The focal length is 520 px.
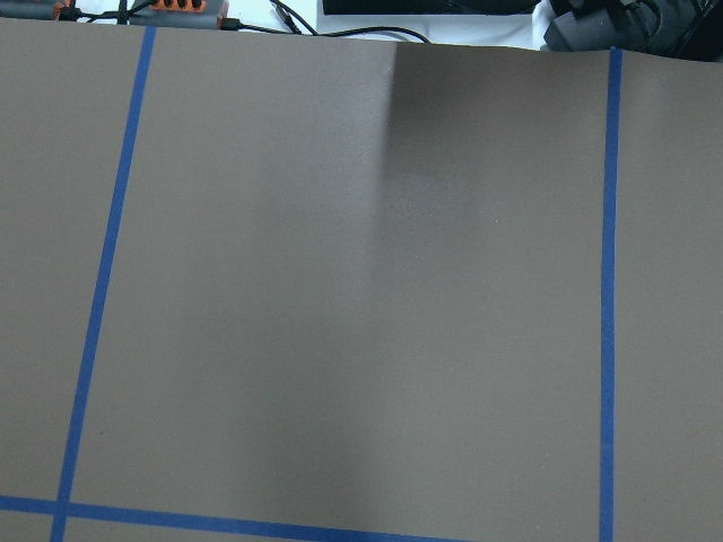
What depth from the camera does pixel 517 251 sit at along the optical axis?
0.412m

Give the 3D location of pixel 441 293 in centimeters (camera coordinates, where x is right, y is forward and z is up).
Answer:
(6.2, 40.8, -1.9)

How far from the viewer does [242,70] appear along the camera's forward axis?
0.444 meters

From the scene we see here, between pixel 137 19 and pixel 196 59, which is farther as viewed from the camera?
pixel 137 19

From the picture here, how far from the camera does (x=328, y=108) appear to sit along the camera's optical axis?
43.6cm

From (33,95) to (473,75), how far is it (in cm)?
37.5

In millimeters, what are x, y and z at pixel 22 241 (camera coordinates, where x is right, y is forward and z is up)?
(-275, 421, 23)

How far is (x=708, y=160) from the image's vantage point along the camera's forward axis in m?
0.421

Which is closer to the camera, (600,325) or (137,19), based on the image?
(600,325)

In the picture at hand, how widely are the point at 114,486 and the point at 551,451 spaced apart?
32.6 centimetres

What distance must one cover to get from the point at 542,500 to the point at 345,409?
0.521 ft

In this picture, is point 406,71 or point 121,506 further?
point 406,71

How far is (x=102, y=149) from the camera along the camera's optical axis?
0.434 meters

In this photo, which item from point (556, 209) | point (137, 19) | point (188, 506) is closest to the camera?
point (188, 506)

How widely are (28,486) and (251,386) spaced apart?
0.181 meters

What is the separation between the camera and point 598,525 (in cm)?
37.7

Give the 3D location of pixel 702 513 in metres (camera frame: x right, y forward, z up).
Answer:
(0.247, 0.376, -0.178)

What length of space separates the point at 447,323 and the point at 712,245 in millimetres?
218

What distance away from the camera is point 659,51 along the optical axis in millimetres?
446

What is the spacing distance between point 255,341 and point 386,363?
0.103m

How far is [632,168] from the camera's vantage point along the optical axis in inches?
16.59

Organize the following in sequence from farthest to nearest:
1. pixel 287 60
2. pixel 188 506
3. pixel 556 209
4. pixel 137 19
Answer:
pixel 137 19 → pixel 287 60 → pixel 556 209 → pixel 188 506

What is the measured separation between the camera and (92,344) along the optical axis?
0.406 m
